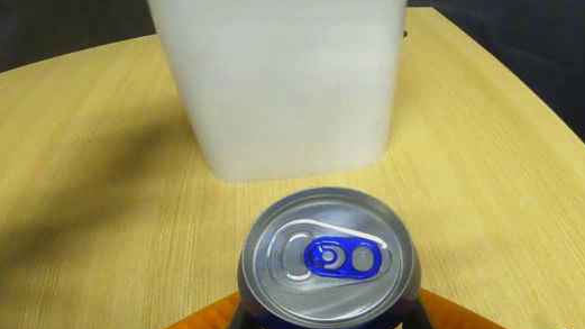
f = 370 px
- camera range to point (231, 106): 0.245 m
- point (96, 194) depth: 0.309 m
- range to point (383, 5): 0.195 m
